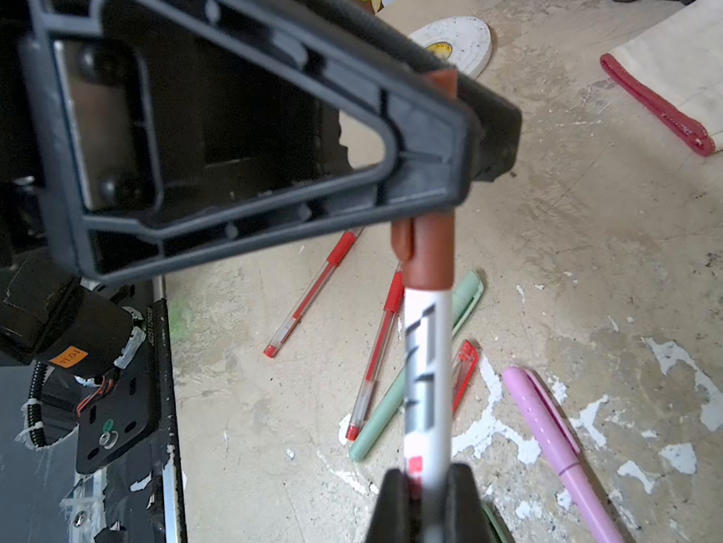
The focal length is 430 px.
In camera coordinates, point <151, 216> has a depth of 92 mm.
Straight-line distance, point <151, 216> to point <717, 437>: 253 mm.
In this image, the depth of point <440, 2> is roughly 505 mm.
From point <9, 379> to point <240, 353> it is 285 mm.
The camera sees point <620, 14> at a depth of 357 mm.
